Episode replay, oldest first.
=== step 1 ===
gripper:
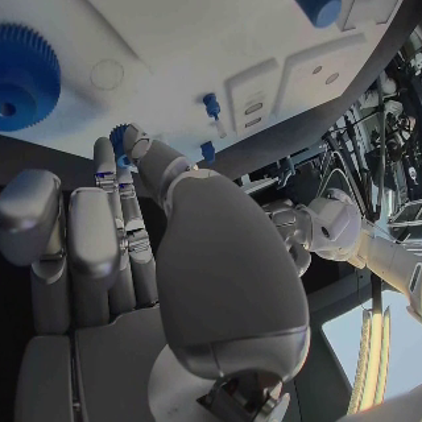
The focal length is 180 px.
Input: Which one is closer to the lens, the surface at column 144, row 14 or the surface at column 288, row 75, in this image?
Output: the surface at column 144, row 14
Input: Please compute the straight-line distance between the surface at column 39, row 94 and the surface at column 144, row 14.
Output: about 6.3 cm
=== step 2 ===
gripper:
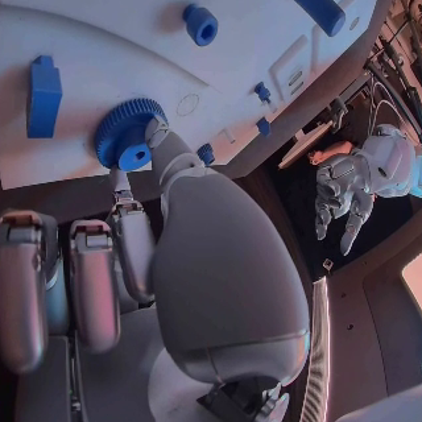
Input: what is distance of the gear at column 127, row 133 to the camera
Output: about 10.6 cm
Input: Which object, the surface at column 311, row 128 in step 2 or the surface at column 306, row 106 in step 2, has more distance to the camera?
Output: the surface at column 311, row 128 in step 2
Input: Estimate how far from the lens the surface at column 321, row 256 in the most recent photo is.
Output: about 232.2 cm
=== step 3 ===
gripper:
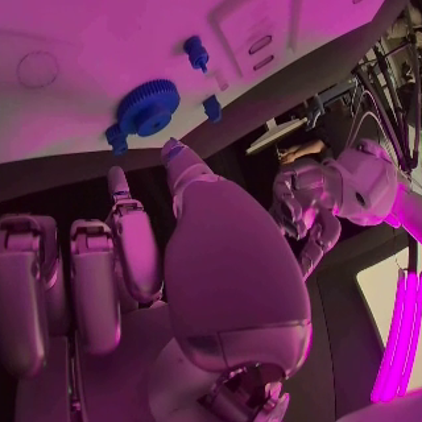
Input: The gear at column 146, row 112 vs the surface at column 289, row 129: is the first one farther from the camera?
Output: no
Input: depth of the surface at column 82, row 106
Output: about 9.5 cm
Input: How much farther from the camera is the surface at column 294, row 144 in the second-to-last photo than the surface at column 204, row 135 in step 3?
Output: 123.3 cm
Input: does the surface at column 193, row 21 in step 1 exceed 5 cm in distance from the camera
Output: yes
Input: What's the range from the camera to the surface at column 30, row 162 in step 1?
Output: about 11.5 cm
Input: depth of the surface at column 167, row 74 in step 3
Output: about 12.4 cm
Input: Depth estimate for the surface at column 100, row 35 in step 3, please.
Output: about 5.9 cm
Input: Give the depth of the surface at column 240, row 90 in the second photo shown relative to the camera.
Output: about 17.5 cm
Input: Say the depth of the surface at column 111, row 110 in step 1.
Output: about 11.8 cm
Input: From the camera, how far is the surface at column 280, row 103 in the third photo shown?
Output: about 42.4 cm
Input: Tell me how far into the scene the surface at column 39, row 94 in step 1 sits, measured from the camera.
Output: about 5.3 cm
